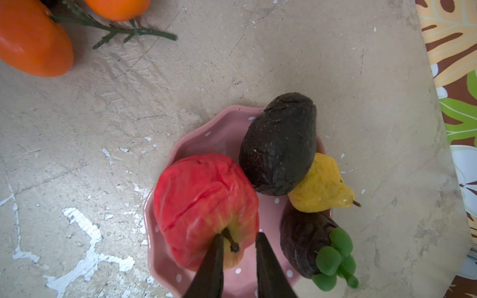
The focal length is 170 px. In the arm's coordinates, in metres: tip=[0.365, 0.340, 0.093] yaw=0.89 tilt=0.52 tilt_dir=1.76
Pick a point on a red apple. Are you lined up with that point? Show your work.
Red apple: pixel (201, 201)
Spot straight below the gripper: (236, 243)
Error right in the image ≈ -0.019 m
Error up in the image ≈ 0.025 m
Image right, in the arm's axes = (cos(yaw), sin(yaw)) = (cos(0.89), sin(0.89)) = (0.629, 0.777)
Image up, in the arm's axes = (-sin(yaw), cos(yaw)) = (-0.777, 0.629)
Move = error right × image right + error up × image up = -0.019 × (0.629, 0.777) + 0.025 × (-0.777, 0.629) = (-0.031, 0.001) m
Goal = tip + move = (0.365, 0.340) + (-0.031, 0.001) = (0.334, 0.341) m
Length of the move = √((-0.031)² + 0.001²) = 0.031 m
Lined up (within 0.02 m)? 0.031 ≥ 0.02, so no
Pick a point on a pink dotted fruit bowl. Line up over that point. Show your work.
Pink dotted fruit bowl: pixel (221, 134)
Spot straight below the gripper: (236, 243)
Error right in the image ≈ 0.010 m (measured parallel to the ground, though from here the point appears left of the landing spot)
Error up in the image ≈ 0.058 m
Image right, in the arm's axes = (cos(yaw), sin(yaw)) = (cos(0.89), sin(0.89)) = (0.629, 0.777)
Image up, in the arm's axes = (-sin(yaw), cos(yaw)) = (-0.777, 0.629)
Move = error right × image right + error up × image up = 0.010 × (0.629, 0.777) + 0.058 × (-0.777, 0.629) = (-0.039, 0.044) m
Goal = tip + move = (0.365, 0.340) + (-0.039, 0.044) = (0.326, 0.384) m
Length of the move = √((-0.039)² + 0.044²) = 0.059 m
Already lined up (within 0.02 m)? 0.059 ≥ 0.02, so no
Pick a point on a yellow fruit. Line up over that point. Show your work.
Yellow fruit: pixel (320, 185)
Spot straight below the gripper: (236, 243)
Error right in the image ≈ 0.084 m
Error up in the image ≈ 0.017 m
Image right, in the arm's axes = (cos(yaw), sin(yaw)) = (cos(0.89), sin(0.89)) = (0.629, 0.777)
Image up, in the arm's axes = (-sin(yaw), cos(yaw)) = (-0.777, 0.629)
Move = error right × image right + error up × image up = 0.084 × (0.629, 0.777) + 0.017 × (-0.777, 0.629) = (0.040, 0.076) m
Goal = tip + move = (0.365, 0.340) + (0.040, 0.076) = (0.405, 0.416) m
Length of the move = √(0.040² + 0.076²) = 0.086 m
Already lined up (within 0.02 m)? 0.086 ≥ 0.02, so no
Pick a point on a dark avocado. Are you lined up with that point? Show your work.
Dark avocado: pixel (281, 144)
Spot straight below the gripper: (236, 243)
Error right in the image ≈ 0.038 m
Error up in the image ≈ 0.051 m
Image right, in the arm's axes = (cos(yaw), sin(yaw)) = (cos(0.89), sin(0.89)) = (0.629, 0.777)
Image up, in the arm's axes = (-sin(yaw), cos(yaw)) = (-0.777, 0.629)
Move = error right × image right + error up × image up = 0.038 × (0.629, 0.777) + 0.051 × (-0.777, 0.629) = (-0.016, 0.062) m
Goal = tip + move = (0.365, 0.340) + (-0.016, 0.062) = (0.349, 0.402) m
Length of the move = √((-0.016)² + 0.062²) = 0.064 m
Lined up (within 0.02 m)? 0.064 ≥ 0.02, so no
